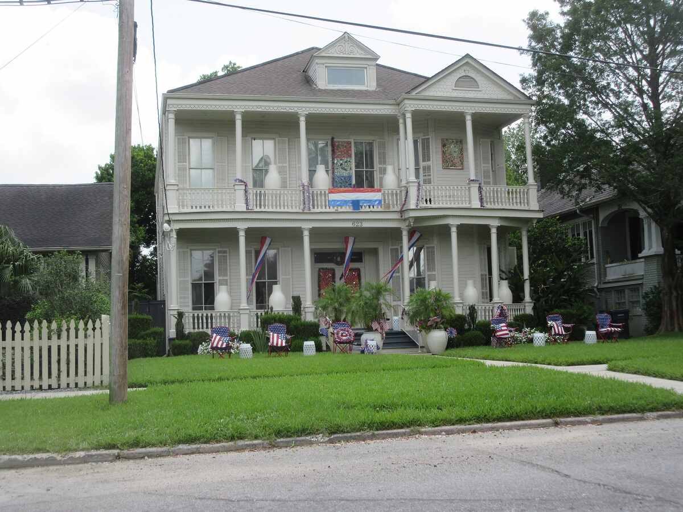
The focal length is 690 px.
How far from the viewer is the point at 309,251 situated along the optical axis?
23453 millimetres

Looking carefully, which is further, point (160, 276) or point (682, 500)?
point (160, 276)

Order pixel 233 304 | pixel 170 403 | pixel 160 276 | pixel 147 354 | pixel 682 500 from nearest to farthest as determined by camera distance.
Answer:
1. pixel 682 500
2. pixel 170 403
3. pixel 147 354
4. pixel 233 304
5. pixel 160 276

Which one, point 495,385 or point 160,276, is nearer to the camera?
point 495,385

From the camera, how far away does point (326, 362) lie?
15.6m

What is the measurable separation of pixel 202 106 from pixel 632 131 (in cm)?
1373

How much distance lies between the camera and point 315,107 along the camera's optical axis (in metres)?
22.5

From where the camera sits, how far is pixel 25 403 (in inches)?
424

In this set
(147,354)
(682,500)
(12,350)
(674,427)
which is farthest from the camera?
(147,354)

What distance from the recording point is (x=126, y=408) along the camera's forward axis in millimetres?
9578

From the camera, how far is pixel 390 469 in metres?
6.57

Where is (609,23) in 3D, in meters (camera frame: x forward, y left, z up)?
(22.31, -8.61, 7.47)

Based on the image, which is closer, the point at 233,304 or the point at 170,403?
the point at 170,403

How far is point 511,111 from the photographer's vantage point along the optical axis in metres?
23.4

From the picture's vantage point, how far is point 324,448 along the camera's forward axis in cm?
766

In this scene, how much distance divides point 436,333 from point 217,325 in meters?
6.74

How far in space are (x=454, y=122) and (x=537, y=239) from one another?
5.90 m

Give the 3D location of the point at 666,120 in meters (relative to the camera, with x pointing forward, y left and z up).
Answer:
(21.61, -10.13, 4.23)

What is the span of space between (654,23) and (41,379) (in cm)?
2050

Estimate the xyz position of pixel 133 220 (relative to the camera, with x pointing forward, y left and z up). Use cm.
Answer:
(3766, 1129, 193)

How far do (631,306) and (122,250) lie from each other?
22.1 m

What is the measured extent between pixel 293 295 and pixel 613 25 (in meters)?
13.6

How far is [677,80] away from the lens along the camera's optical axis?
2172 centimetres
